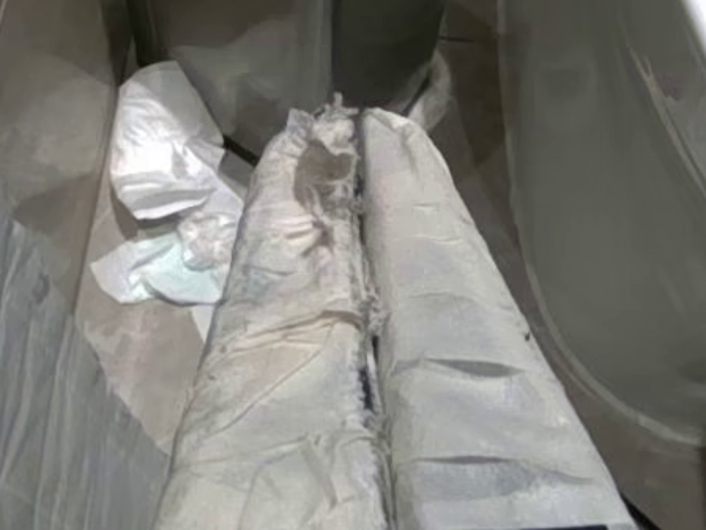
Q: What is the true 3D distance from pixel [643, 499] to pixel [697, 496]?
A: About 1.6 inches.
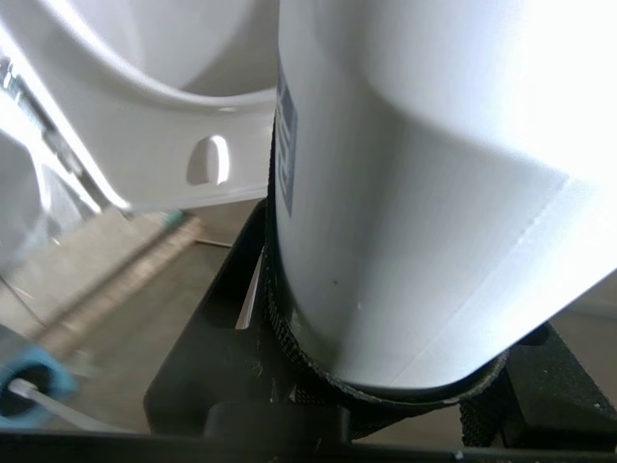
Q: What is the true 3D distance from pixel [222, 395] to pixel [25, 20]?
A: About 13.0 inches.
